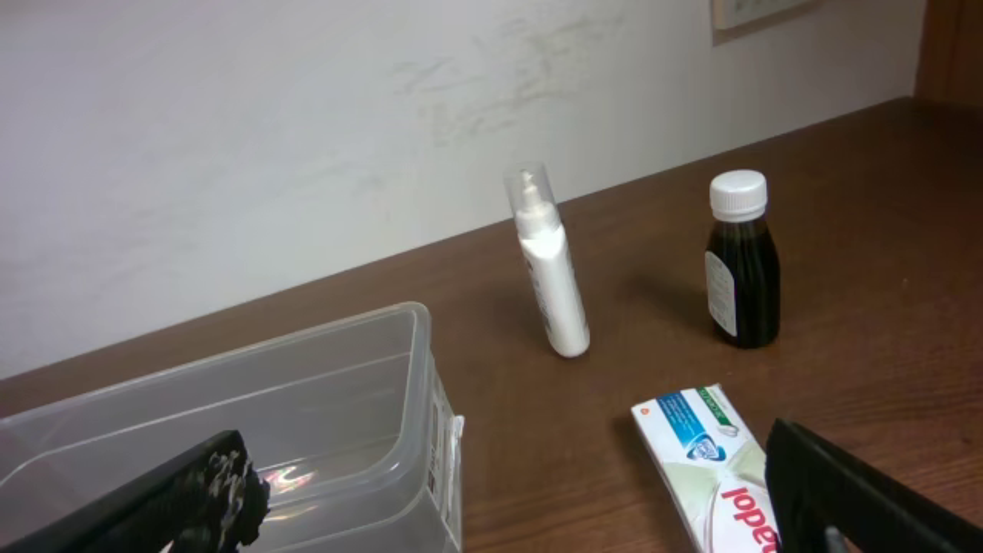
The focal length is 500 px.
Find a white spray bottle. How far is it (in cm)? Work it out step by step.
Pixel: (530, 194)
Edges: (527, 265), (569, 254)
Apparent size = √((569 − 527)² + (265 − 254)²) = 43 px
Physical size ≈ 2.8 cm
Distance from the camera = focal length × physical size ÷ apparent size = 500 × 2.8 ÷ 43 = 32.6 cm
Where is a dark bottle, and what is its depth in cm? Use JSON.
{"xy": [742, 255], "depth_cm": 29.9}
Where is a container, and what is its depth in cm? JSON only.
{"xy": [329, 397], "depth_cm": 33.7}
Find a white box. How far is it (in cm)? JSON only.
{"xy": [708, 455], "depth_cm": 23.9}
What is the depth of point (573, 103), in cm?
58.7
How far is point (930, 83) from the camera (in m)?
0.582
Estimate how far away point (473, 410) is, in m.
0.354
